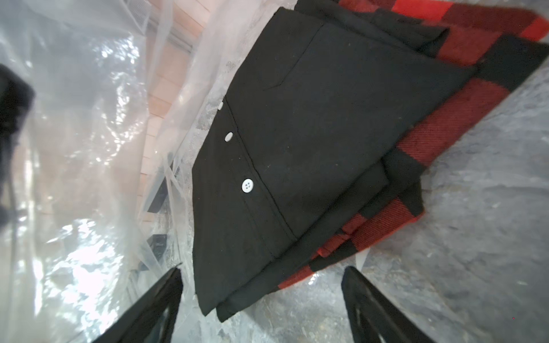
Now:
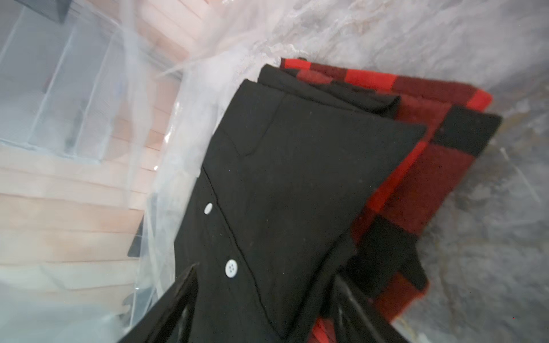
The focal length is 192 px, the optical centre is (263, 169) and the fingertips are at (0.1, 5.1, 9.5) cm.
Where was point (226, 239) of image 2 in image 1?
[244, 162]
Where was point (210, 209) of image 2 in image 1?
[230, 137]
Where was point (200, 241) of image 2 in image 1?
[218, 164]
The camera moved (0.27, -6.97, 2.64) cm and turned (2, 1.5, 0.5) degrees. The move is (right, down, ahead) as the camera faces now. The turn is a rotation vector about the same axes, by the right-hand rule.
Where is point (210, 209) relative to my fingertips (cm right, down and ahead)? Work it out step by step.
Match in image 1: (230, 137)
Lens distortion: small, but non-square pixels can throw off triangulation
Estimated depth ≈ 20.7 cm
Right of the camera ≈ -5.8 cm
Down from the camera ≈ 4.0 cm
From the fingertips = (right, down, depth) − fingertips = (-5.8, 4.0, 20.7) − (0.1, 5.1, 9.5) = (-5.9, -1.1, 11.2) cm
Would closing now pinch that exact spot? no
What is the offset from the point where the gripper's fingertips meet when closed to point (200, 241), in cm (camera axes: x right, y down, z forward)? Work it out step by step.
Match in image 1: (218, 164)
Lens distortion: small, but non-square pixels can throw off triangulation
Estimated depth ≈ 21.0 cm
Right of the camera ≈ -6.9 cm
Down from the camera ≈ 7.3 cm
From the fingertips = (right, down, depth) − fingertips = (-6.9, 7.3, 21.0) − (0.1, 5.1, 9.5) = (-7.0, 2.2, 11.5) cm
Would closing now pinch that exact spot? no
